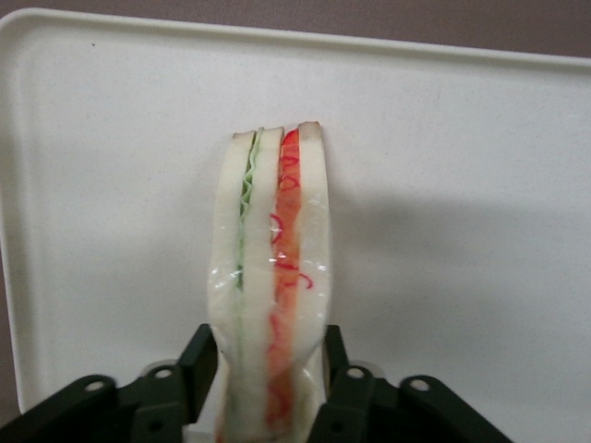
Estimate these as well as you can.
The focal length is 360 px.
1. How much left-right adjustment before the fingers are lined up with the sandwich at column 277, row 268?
0.4 cm right
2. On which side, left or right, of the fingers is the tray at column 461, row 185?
right
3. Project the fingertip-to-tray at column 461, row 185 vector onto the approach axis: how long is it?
around 3.7 cm
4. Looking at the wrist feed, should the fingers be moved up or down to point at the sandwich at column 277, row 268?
up
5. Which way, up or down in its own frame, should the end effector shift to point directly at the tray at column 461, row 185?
up
